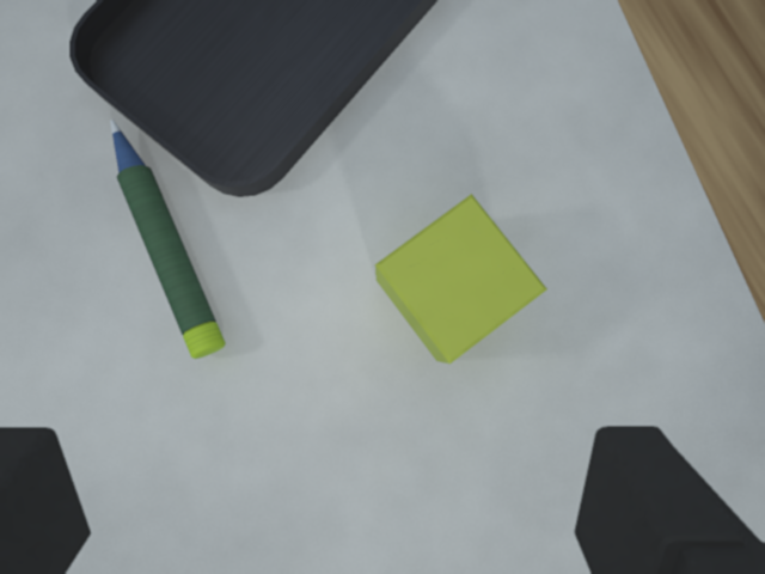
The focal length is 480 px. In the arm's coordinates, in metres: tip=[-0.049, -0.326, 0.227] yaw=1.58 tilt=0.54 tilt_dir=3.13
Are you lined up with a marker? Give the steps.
Marker: pixel (166, 250)
Going straight down, the gripper lands at: (360, 401)
Offset right in the picture ≈ -0.082 m
Offset up in the picture ≈ 0.066 m
Picture right, in the arm's axes = (cos(yaw), sin(yaw)) = (cos(1.58), sin(1.58)) = (-0.009, 1.000)
Picture up, in the arm's axes = (-sin(yaw), cos(yaw)) = (-1.000, -0.009)
Move = offset right × picture right + offset up × picture up = -0.082 × (-0.009, 1.000) + 0.066 × (-1.000, -0.009) = (-0.065, -0.083) m
Goal = tip + move = (-0.049, -0.326) + (-0.065, -0.083) = (-0.114, -0.409) m
Length of the move = √((-0.065)² + (-0.083)²) = 0.105 m
Lined up (within 0.02 m)? 0.105 ≥ 0.02, so no
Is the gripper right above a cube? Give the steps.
Cube: pixel (458, 280)
Going straight down, the gripper lands at: (360, 401)
Offset right in the picture ≈ 0.037 m
Offset up in the picture ≈ 0.048 m
Picture right, in the arm's axes = (cos(yaw), sin(yaw)) = (cos(1.58), sin(1.58)) = (-0.009, 1.000)
Picture up, in the arm's axes = (-sin(yaw), cos(yaw)) = (-1.000, -0.009)
Move = offset right × picture right + offset up × picture up = 0.037 × (-0.009, 1.000) + 0.048 × (-1.000, -0.009) = (-0.048, 0.037) m
Goal = tip + move = (-0.049, -0.326) + (-0.048, 0.037) = (-0.097, -0.289) m
Length of the move = √((-0.048)² + 0.037²) = 0.061 m
Lined up (within 0.02 m)? 0.061 ≥ 0.02, so no
